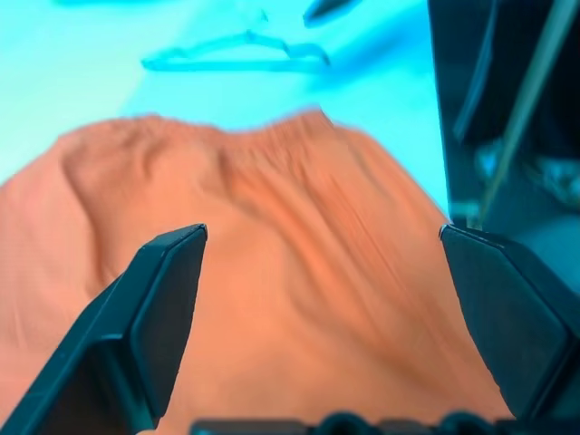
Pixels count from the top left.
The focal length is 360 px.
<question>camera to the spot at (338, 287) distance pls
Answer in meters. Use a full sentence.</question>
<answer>From the viewpoint of this photo, the spot at (338, 287) is 0.25 meters away.</answer>
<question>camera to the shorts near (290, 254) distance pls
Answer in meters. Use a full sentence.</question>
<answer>From the viewpoint of this photo, the shorts near (290, 254) is 0.27 meters away.</answer>
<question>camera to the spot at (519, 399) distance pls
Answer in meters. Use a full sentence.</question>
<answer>From the viewpoint of this photo, the spot at (519, 399) is 0.07 meters away.</answer>
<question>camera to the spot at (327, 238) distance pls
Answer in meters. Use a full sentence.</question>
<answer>From the viewpoint of this photo, the spot at (327, 238) is 0.27 meters away.</answer>
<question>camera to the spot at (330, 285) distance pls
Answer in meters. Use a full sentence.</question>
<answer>From the viewpoint of this photo, the spot at (330, 285) is 0.25 meters away.</answer>
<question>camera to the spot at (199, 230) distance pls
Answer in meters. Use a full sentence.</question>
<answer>From the viewpoint of this photo, the spot at (199, 230) is 0.10 meters away.</answer>
